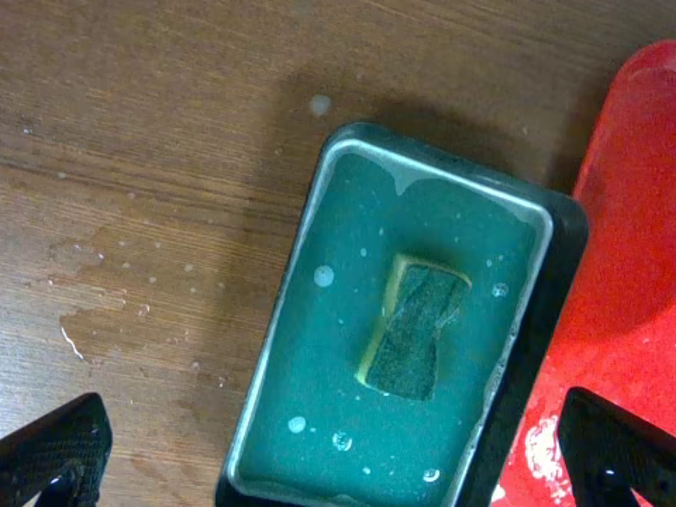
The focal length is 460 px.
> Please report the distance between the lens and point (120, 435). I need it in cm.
31.4 centimeters.
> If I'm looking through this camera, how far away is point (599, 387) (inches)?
14.4 inches from the camera.
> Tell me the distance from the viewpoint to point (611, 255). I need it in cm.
35.4 centimeters or so.
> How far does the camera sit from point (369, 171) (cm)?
That's 31.2 centimeters.
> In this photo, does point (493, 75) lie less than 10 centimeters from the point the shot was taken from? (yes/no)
No.
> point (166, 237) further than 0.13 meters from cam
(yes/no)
Yes.
